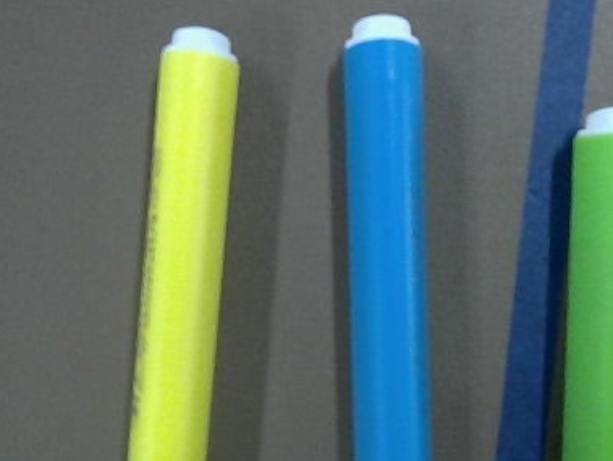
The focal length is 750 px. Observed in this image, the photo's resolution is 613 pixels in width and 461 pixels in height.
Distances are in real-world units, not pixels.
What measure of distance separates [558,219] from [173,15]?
9.3 cm

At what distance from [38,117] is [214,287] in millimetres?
54

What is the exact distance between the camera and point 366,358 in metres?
0.14

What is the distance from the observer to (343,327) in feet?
0.52

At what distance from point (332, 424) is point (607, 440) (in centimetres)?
5.5

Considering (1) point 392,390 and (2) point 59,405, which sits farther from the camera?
(2) point 59,405

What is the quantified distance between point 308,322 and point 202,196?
0.04 meters

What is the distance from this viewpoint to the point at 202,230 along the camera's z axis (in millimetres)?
146

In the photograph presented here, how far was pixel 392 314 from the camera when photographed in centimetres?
14.1

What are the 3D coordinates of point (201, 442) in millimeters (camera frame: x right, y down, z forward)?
(-21, 42, 149)

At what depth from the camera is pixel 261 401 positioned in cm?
15.8

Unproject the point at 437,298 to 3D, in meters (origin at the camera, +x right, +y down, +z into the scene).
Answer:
(0.028, 0.014, 0.156)

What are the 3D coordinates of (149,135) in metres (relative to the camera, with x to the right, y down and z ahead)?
(-0.033, -0.020, 0.161)

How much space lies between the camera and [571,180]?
15.5cm

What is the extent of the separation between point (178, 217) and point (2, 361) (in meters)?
0.05

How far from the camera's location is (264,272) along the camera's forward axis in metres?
0.16

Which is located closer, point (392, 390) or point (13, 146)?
point (392, 390)

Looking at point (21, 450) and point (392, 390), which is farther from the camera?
point (21, 450)

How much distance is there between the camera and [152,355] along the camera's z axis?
14.5 cm

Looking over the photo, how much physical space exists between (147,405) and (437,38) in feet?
0.31

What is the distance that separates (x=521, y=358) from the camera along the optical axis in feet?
0.51
